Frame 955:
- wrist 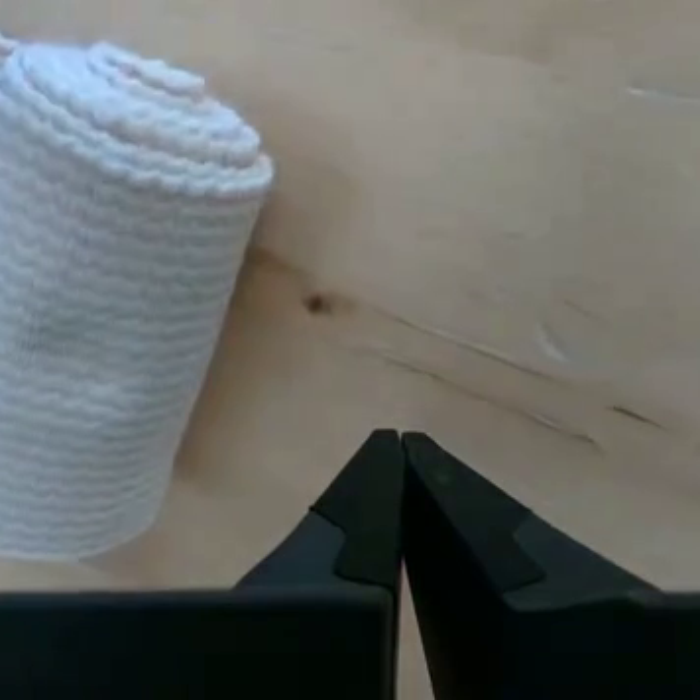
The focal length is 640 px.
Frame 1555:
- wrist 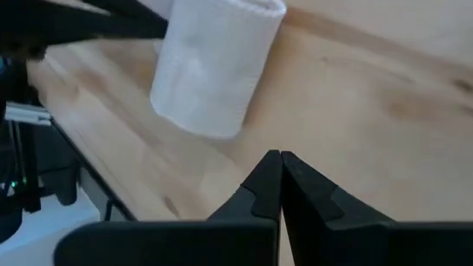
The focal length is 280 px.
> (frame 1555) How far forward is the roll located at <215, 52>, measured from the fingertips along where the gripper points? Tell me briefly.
Something like 43 mm.
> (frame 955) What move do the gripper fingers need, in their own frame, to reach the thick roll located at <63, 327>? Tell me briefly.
57 mm to the left, 22 mm up and 5 mm forward, relative to the hand.
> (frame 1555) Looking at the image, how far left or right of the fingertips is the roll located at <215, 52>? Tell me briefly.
Just about 29 mm to the left.
